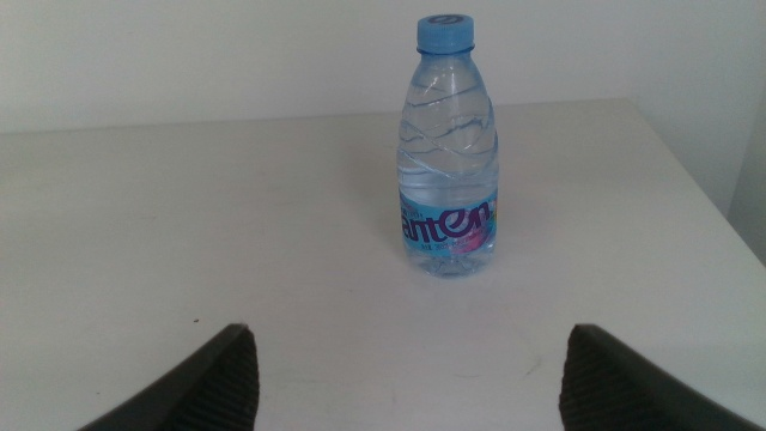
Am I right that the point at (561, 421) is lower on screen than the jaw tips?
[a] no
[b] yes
[b]
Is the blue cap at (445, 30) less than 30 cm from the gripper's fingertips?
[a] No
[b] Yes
[b]
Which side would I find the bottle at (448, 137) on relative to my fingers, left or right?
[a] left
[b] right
[b]
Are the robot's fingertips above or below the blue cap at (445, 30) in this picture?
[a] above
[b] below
[b]
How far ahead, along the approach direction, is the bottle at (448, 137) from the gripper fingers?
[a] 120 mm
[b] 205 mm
[b]
